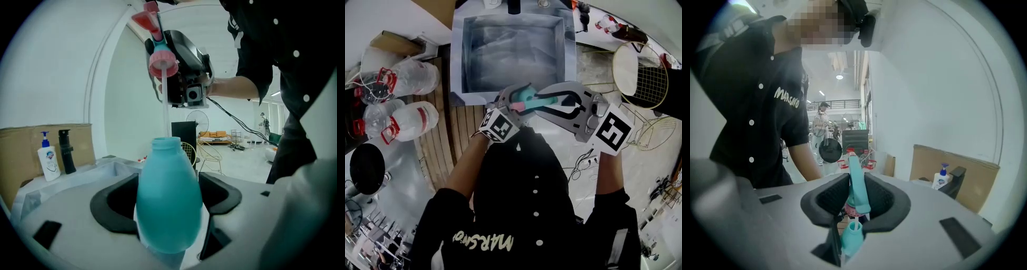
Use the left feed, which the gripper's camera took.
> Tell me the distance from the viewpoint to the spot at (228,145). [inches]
About 141 inches from the camera.
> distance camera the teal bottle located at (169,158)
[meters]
It's about 0.06 meters away.
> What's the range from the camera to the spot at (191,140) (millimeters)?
The camera is 1281 millimeters from the spot at (191,140).
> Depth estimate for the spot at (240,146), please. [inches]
Maybe 115 inches.
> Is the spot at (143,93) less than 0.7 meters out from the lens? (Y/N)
N
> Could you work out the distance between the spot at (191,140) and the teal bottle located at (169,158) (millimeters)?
Around 1270 millimeters.
